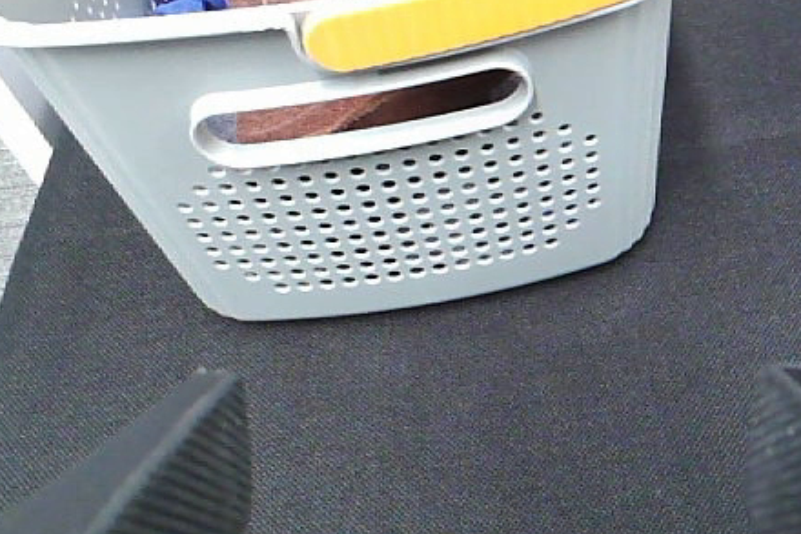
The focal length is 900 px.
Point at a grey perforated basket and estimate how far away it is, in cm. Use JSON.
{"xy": [521, 190], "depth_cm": 37.4}
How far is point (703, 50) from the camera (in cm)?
52.9
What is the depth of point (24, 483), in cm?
39.8
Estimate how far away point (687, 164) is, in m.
0.47
